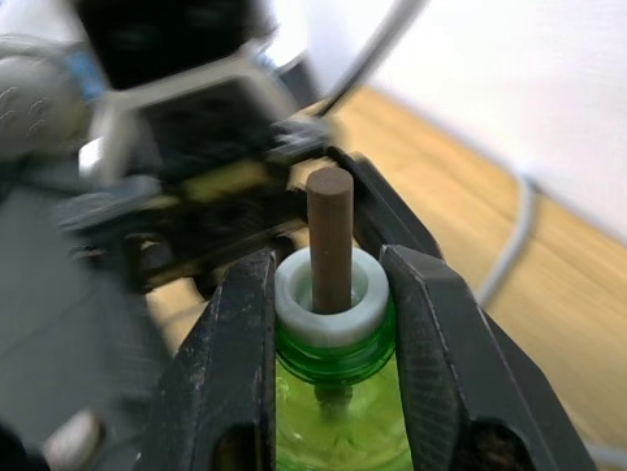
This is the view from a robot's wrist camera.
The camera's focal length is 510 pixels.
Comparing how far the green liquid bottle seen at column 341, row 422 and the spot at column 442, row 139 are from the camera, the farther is the spot at column 442, row 139.
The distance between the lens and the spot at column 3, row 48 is 19.7 centimeters.
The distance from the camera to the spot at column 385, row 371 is 9.0 centimeters.
